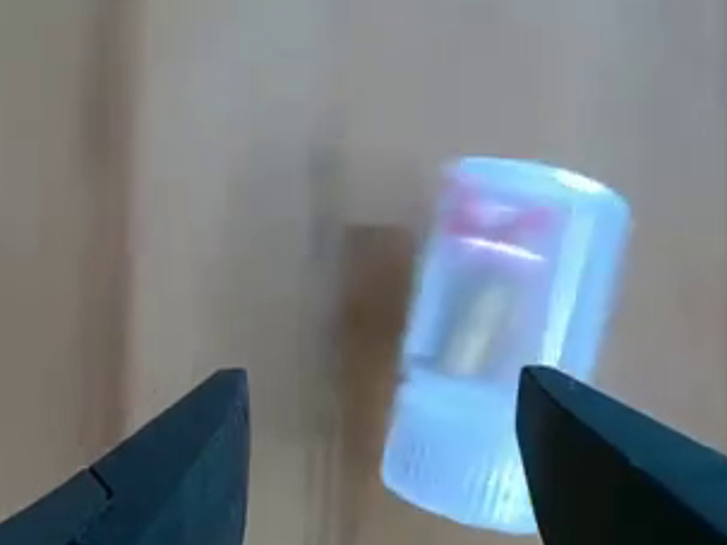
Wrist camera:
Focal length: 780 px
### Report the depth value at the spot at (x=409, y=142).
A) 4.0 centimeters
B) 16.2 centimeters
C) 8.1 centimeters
B

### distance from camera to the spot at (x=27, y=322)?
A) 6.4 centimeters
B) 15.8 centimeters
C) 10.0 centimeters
B

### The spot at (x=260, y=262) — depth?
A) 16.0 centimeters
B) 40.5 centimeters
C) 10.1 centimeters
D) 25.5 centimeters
A

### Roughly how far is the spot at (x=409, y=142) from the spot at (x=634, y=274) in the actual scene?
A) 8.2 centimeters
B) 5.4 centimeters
B

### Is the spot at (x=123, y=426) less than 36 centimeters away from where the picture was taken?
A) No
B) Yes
B

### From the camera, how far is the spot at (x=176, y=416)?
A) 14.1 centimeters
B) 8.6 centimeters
B

